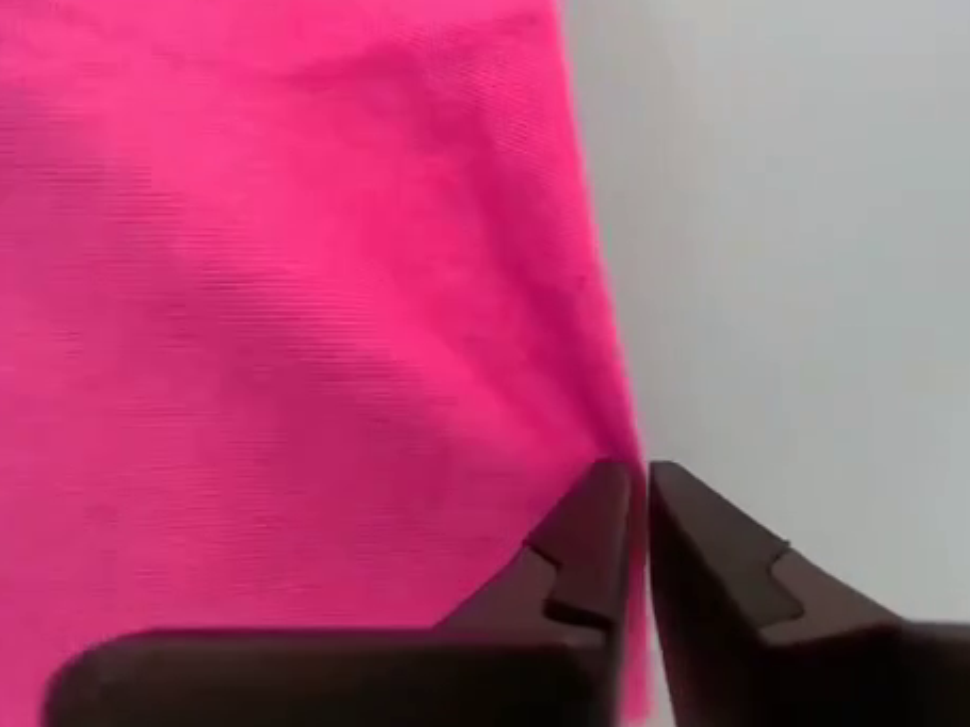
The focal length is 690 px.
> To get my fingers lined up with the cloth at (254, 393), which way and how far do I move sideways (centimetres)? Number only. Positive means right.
-6.4
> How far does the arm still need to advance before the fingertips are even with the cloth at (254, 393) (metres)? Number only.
0.011
